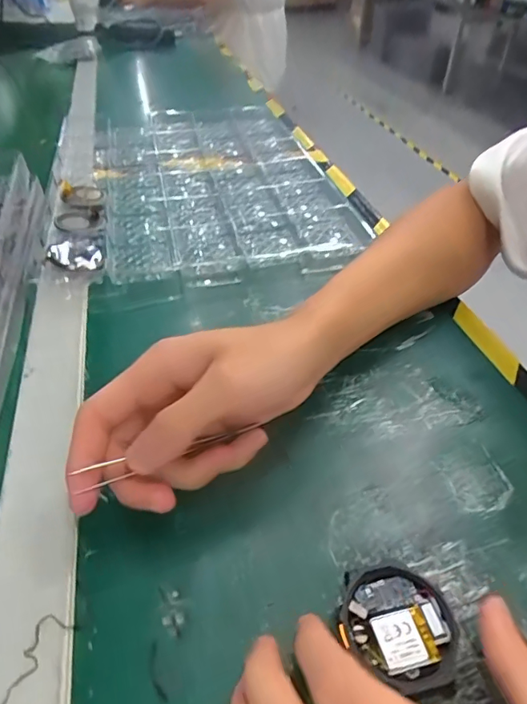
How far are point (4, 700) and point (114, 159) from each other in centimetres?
58.2

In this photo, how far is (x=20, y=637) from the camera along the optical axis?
0.683 feet

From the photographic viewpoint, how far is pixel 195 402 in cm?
22.8

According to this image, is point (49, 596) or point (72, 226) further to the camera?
point (72, 226)

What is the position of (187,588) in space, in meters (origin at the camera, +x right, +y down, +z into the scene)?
(-0.036, 0.110, 0.227)

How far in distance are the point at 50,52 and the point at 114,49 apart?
0.156 metres

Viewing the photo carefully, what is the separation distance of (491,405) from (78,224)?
0.394 meters

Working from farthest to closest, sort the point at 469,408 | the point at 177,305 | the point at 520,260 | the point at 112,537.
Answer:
the point at 177,305 → the point at 520,260 → the point at 469,408 → the point at 112,537

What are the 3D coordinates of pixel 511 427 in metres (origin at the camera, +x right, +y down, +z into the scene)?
(0.155, 0.047, 0.305)

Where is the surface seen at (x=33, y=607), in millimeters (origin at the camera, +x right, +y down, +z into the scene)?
(-103, 114, 219)

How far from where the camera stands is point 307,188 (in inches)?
21.59

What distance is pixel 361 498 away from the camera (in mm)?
264

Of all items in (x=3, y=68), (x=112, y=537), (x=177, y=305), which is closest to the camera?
(x=112, y=537)

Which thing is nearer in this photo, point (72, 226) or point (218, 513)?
point (218, 513)

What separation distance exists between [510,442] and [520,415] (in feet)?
0.085

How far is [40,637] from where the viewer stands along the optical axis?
208 mm

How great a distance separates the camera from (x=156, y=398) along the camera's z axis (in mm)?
247

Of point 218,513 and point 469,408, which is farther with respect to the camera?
point 469,408

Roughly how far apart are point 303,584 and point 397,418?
123 mm

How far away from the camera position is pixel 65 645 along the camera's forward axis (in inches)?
8.14

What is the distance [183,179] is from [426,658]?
529mm

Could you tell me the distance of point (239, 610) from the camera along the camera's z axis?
0.725ft

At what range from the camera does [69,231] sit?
457 mm
